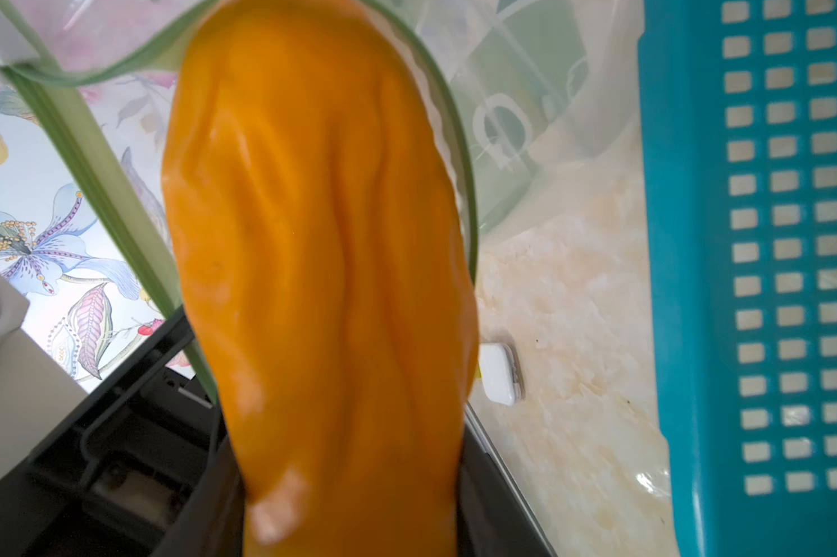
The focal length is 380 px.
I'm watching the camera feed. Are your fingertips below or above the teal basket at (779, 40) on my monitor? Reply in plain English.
In the frame, the fingertips are below the teal basket at (779, 40).
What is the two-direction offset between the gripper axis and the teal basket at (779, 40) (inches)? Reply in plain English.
The sideways and vertical offset from the gripper's axis to the teal basket at (779, 40) is 5.4 in to the right and 3.4 in up.
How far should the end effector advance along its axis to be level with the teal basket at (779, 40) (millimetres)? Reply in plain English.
To be level with the teal basket at (779, 40), the gripper must still advance 78 mm.
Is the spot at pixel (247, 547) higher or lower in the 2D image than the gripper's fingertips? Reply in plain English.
The spot at pixel (247, 547) is lower in the 2D image.
